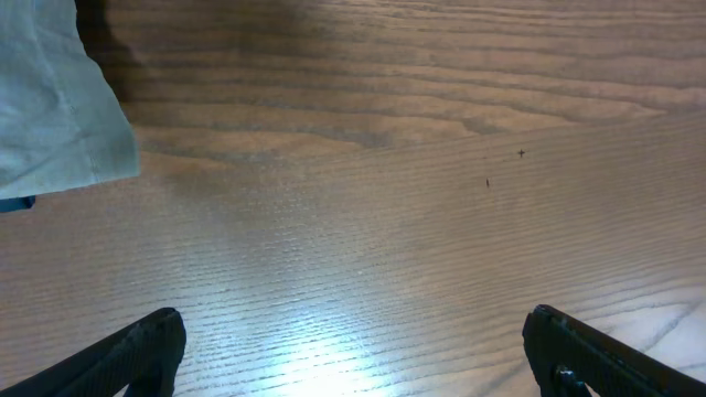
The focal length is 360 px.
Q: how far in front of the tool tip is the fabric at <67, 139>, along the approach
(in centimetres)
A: 6.5
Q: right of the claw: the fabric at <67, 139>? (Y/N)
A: N
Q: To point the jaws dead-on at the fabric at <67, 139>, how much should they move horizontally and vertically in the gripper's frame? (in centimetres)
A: 11.3 to the left and 3.2 up
